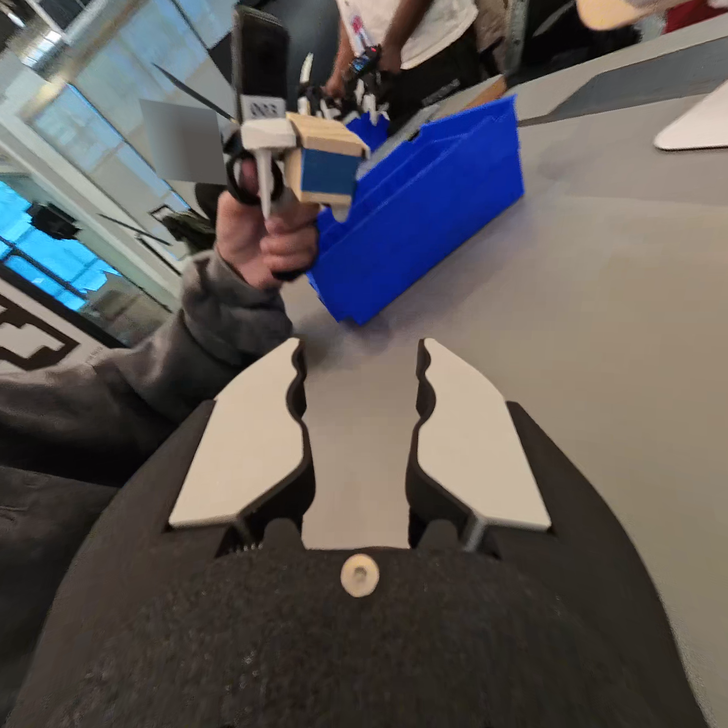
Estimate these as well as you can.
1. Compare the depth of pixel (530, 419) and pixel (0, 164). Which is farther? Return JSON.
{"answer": "pixel (0, 164)"}
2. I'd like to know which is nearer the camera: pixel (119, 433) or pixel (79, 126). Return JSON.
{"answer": "pixel (119, 433)"}
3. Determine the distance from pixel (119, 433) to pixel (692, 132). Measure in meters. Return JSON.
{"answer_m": 0.669}
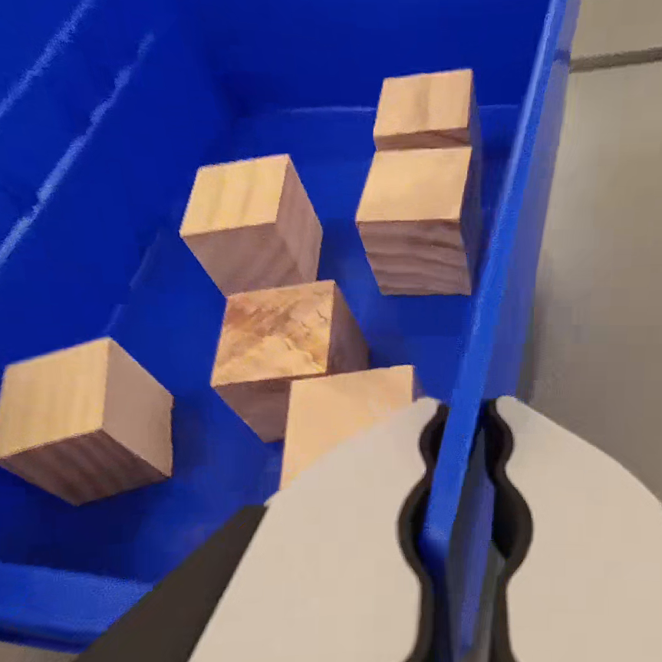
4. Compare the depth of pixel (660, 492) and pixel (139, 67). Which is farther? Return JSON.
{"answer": "pixel (139, 67)"}
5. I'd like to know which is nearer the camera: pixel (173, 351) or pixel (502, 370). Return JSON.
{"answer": "pixel (502, 370)"}
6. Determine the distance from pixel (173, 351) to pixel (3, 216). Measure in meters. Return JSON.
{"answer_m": 0.072}
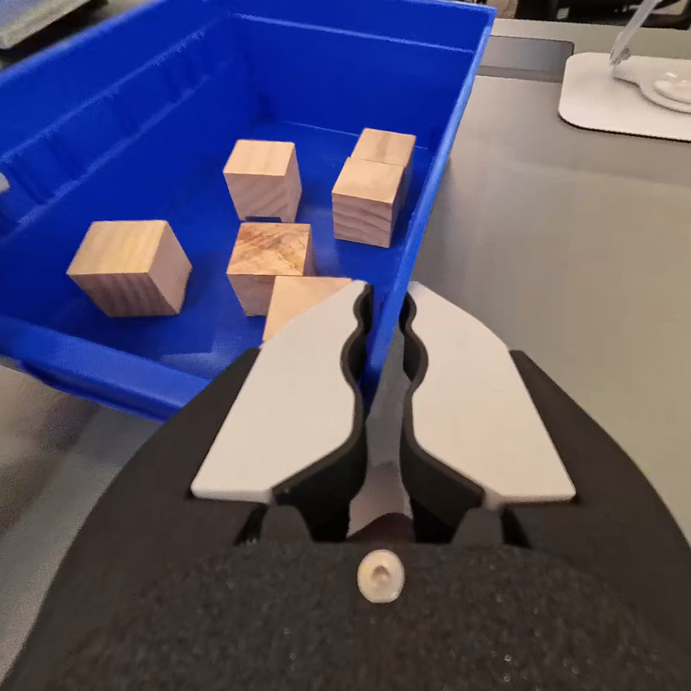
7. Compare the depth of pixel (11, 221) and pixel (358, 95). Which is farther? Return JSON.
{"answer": "pixel (358, 95)"}
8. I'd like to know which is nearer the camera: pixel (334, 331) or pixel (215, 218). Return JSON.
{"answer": "pixel (334, 331)"}
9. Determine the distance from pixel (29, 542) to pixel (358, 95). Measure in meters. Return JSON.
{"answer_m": 0.343}
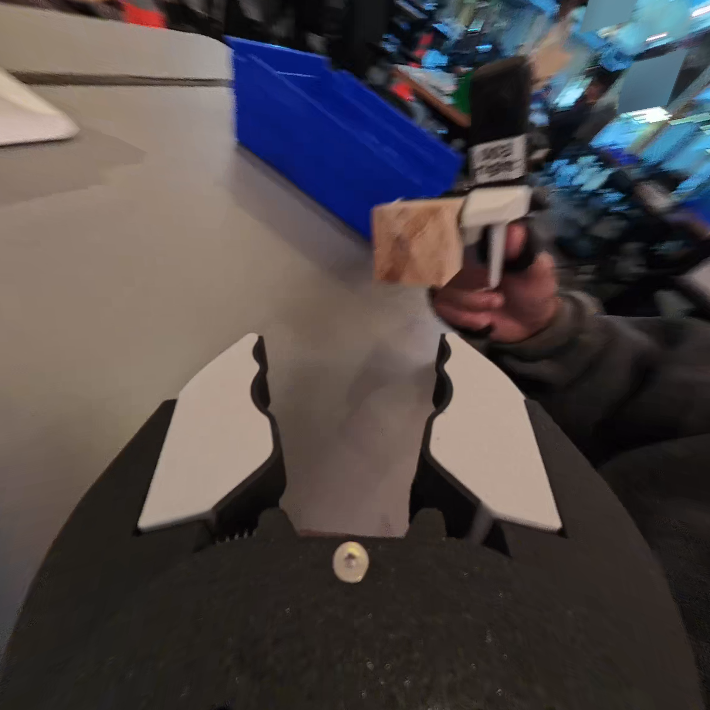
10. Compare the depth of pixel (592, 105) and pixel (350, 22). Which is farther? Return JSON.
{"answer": "pixel (592, 105)"}
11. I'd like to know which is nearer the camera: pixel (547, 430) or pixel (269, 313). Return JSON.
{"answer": "pixel (547, 430)"}
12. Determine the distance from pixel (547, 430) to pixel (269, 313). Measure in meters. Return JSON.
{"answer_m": 0.243}
